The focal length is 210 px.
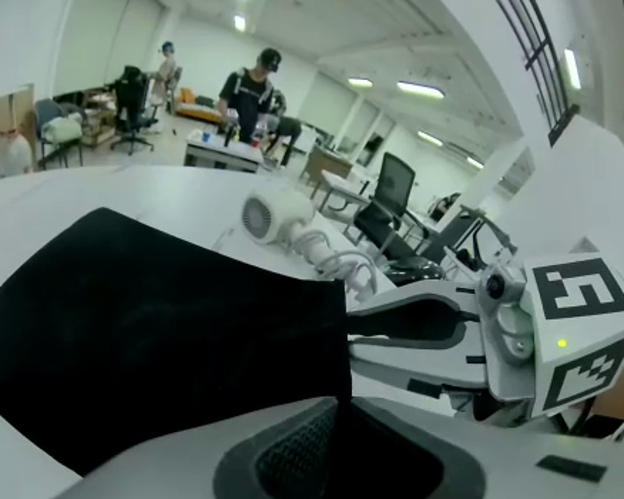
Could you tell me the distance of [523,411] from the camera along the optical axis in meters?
0.07

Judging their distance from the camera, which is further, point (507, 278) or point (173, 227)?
point (173, 227)

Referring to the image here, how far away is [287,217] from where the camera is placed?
0.31 meters

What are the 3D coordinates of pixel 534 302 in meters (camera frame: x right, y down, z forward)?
(0.138, 0.027, 0.091)

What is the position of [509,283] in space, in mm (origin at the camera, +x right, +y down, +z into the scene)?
(134, 18, 111)

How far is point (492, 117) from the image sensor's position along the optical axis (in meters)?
2.69

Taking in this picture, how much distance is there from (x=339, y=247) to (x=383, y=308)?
0.28 meters

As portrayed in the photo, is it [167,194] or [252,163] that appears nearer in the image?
[167,194]

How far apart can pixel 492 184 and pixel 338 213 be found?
7.149 feet

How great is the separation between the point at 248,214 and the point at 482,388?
0.33 meters

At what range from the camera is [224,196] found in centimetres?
40.5

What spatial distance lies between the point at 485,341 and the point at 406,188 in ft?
6.28

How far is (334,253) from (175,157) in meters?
3.58

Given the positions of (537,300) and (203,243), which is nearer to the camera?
(537,300)

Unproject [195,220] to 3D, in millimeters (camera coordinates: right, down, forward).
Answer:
(-171, -47, 311)

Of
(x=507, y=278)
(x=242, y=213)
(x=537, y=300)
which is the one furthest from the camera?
(x=242, y=213)

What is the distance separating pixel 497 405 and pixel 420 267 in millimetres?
978

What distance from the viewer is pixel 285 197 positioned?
1.068 ft

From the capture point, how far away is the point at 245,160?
1.71m

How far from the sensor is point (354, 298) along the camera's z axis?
30.6 cm

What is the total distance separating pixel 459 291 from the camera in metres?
0.15

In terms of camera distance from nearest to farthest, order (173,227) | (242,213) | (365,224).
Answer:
(173,227) < (242,213) < (365,224)

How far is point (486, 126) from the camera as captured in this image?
9.790ft
